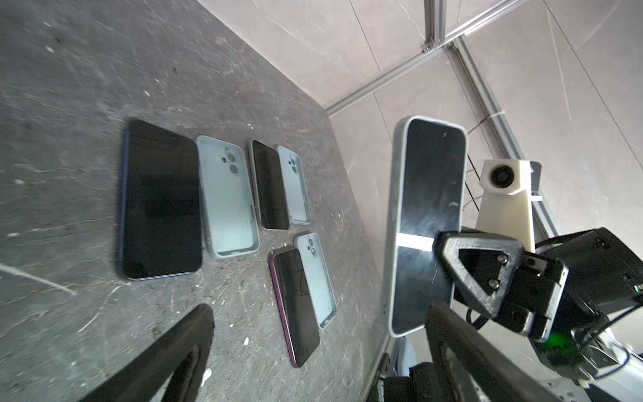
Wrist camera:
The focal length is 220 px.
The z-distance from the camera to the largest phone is 22.4 cm.
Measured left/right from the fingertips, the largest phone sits 15.6 cm left.
